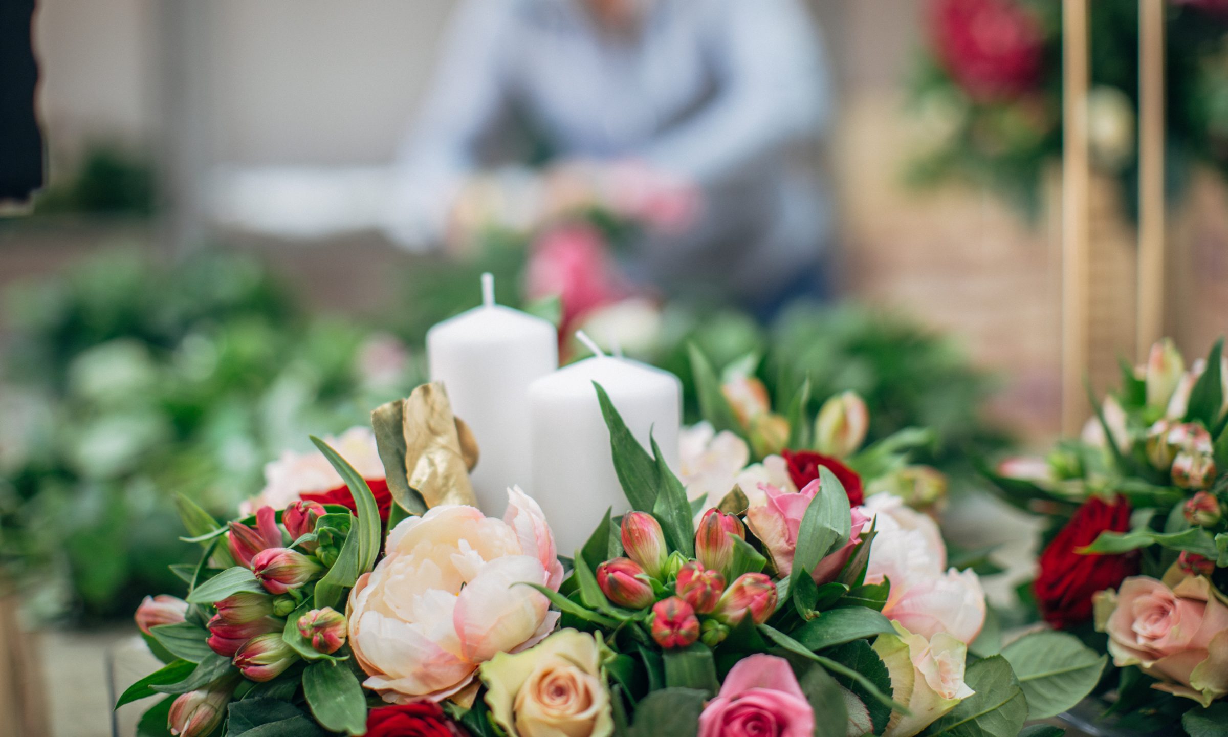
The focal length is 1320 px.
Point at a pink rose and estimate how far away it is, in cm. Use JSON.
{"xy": [787, 525], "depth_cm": 59.2}
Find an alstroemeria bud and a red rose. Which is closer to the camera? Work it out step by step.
Alstroemeria bud: at (238, 633), depth ≈ 58.1 cm
Red rose: at (1078, 569), depth ≈ 68.8 cm
Depths: 58.1 < 68.8
Closer: alstroemeria bud
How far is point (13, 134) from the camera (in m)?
0.705
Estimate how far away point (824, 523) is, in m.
0.581
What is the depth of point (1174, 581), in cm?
65.5
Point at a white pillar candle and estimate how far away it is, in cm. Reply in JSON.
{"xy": [492, 385], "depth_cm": 68.8}
